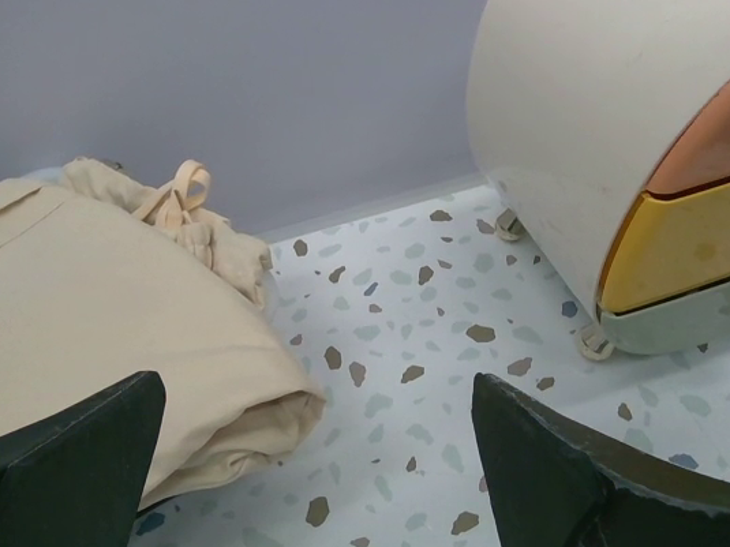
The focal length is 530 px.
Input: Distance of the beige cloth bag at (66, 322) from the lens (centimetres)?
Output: I'd estimate 26.5 cm.
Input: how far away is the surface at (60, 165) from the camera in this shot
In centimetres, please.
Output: Approximately 41.5 cm.
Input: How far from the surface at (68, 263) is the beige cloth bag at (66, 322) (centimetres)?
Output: I'd say 4.9 cm.
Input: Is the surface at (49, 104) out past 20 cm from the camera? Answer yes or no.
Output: Yes.
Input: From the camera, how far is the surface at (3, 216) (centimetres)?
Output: 34.6 cm.
